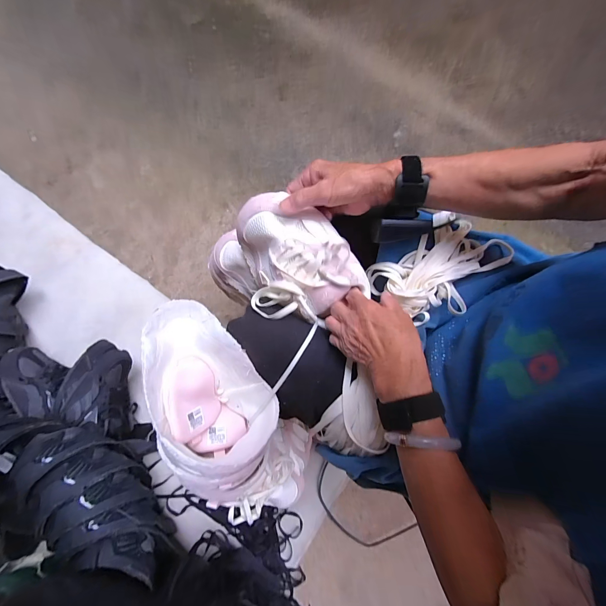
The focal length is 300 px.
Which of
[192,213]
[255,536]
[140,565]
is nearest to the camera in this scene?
[140,565]

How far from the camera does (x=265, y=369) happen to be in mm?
391

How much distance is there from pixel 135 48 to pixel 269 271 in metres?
1.399

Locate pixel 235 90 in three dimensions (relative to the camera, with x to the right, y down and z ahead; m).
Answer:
(-0.246, -0.778, 1.081)

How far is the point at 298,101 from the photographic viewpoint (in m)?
1.078

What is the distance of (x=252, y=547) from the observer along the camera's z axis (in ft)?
2.052

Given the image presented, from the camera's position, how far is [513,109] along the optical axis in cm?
107.3

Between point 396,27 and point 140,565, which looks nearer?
point 140,565

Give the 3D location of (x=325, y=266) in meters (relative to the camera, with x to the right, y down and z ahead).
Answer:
(0.028, -0.045, 0.363)

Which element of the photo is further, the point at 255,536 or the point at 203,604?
the point at 255,536

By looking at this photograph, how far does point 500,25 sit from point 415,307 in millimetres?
1620

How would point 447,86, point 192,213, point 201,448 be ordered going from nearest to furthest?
point 201,448, point 192,213, point 447,86

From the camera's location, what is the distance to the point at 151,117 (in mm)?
1094

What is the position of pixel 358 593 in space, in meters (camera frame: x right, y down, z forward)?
(0.118, 0.624, 0.633)

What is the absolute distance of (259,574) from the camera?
0.619 m

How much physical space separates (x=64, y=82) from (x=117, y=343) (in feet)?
3.880

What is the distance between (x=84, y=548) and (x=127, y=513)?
0.217 feet

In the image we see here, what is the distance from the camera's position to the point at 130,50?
1.180 m

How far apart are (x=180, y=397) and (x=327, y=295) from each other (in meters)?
0.230

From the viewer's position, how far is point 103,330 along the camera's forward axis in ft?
2.698

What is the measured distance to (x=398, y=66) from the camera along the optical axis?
1.132 metres

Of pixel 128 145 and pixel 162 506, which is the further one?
pixel 128 145

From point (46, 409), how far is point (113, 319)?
27.8 cm
